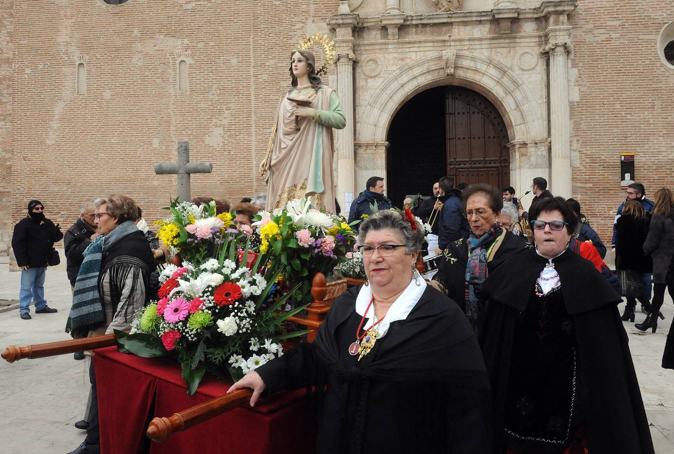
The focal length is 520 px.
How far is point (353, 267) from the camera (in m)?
3.834
